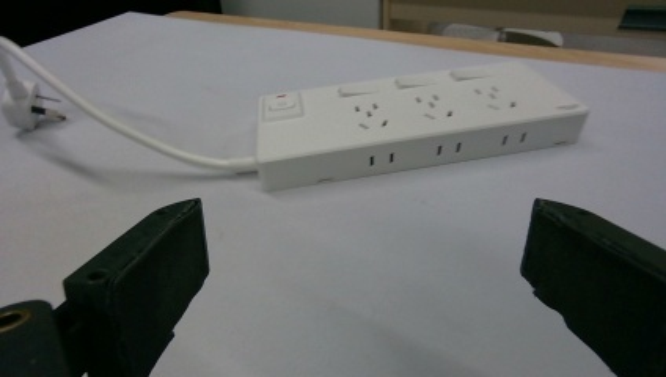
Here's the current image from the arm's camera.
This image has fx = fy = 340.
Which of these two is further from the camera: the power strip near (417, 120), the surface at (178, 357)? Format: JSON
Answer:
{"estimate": "power strip near (417, 120)"}
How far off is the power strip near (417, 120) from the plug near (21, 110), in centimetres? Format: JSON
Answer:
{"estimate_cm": 32.2}
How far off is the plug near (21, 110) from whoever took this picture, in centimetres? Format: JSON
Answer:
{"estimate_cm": 28.4}
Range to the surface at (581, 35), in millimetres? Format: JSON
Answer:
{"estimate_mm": 1212}
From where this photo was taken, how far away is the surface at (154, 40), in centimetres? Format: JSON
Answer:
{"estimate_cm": 47.7}
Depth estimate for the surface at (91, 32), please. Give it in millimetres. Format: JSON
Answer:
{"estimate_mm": 535}
